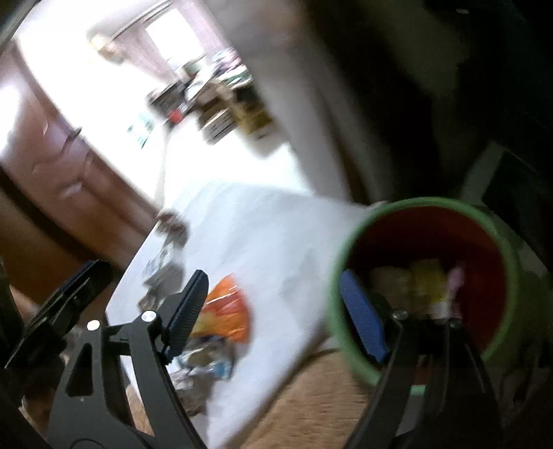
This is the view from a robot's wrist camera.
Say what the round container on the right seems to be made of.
It seems to be made of plastic.
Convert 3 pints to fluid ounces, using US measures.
Three US pints are 48 US fluid ounces.
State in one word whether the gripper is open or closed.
Open
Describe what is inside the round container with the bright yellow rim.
The round container's rim is green, not yellow, and there are a few blurry, pale items inside it.
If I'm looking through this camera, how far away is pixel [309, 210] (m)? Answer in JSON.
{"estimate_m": 0.345}
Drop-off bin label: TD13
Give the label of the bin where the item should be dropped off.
Bin TD13
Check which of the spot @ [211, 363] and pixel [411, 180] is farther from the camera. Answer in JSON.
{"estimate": "pixel [411, 180]"}
